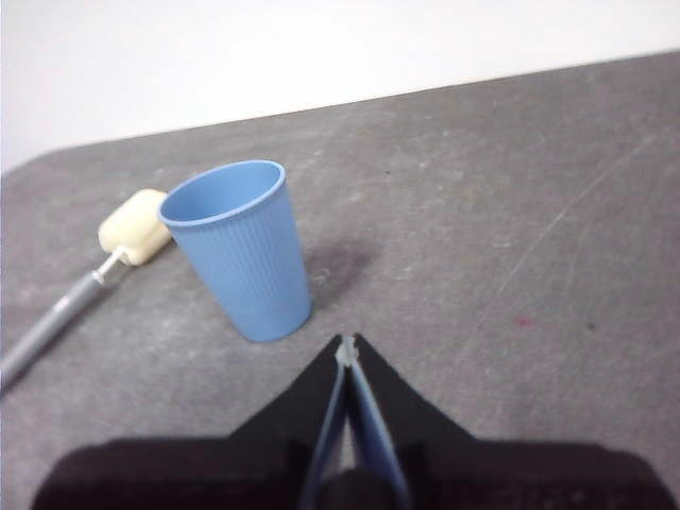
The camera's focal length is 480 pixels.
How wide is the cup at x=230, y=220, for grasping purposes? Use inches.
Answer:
2.6
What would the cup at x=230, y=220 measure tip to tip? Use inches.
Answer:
4.7
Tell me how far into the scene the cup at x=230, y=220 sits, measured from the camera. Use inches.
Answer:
10.4
